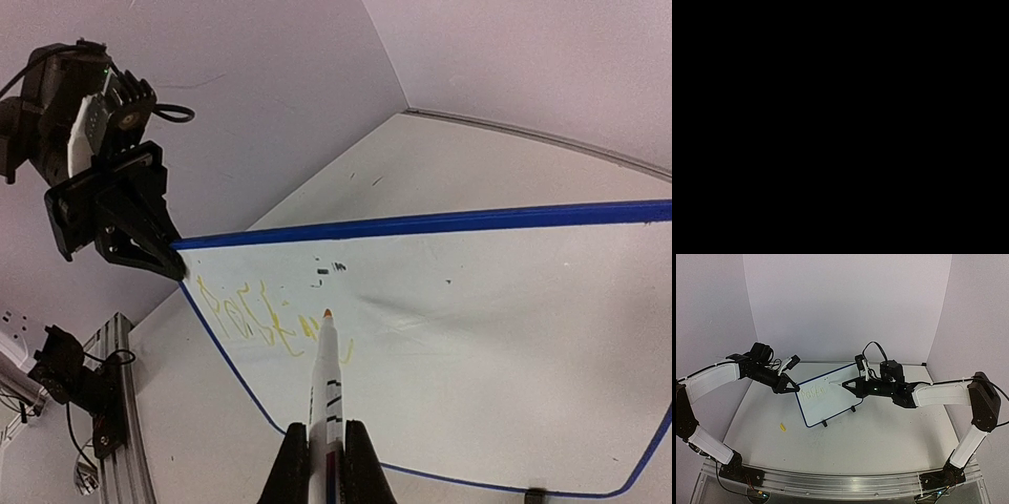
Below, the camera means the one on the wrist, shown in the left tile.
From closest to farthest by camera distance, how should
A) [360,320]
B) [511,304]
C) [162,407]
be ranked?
[511,304], [360,320], [162,407]

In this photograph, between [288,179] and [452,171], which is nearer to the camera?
[452,171]

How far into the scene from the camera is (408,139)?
24.48 inches

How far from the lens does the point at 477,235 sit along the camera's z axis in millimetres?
121

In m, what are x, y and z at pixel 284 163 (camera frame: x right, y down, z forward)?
(-0.083, -0.170, 0.665)

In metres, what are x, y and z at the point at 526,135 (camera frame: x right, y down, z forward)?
(0.318, -0.189, 0.502)

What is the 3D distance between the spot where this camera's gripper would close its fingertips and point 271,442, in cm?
28.7

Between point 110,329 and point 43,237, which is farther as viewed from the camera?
point 110,329

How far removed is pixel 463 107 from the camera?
614 millimetres

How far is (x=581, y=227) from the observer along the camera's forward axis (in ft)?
0.32

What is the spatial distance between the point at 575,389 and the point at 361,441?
0.392 ft

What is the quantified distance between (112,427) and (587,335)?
56.2cm

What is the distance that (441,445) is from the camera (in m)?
0.20

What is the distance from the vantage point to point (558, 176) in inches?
15.82

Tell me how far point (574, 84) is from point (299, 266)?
18.88 inches

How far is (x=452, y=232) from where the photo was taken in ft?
0.41

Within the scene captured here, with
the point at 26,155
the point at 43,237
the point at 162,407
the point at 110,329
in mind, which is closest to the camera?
the point at 26,155

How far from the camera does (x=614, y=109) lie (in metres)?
0.35

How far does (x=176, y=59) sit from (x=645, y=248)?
627mm

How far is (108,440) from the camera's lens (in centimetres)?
40.6

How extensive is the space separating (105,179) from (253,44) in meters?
0.45

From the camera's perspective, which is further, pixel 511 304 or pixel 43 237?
pixel 43 237

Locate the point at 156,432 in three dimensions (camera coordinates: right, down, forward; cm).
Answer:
(-23.1, 24.0, 40.8)

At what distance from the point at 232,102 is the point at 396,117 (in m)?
0.34

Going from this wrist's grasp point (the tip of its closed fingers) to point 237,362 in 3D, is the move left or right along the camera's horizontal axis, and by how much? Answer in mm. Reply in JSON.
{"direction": "left", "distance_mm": 72}

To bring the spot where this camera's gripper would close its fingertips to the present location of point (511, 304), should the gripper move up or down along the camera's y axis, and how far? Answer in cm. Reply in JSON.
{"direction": "up", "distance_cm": 3.1}

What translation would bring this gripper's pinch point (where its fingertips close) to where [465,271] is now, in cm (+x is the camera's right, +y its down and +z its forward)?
(5.0, -4.5, 3.7)
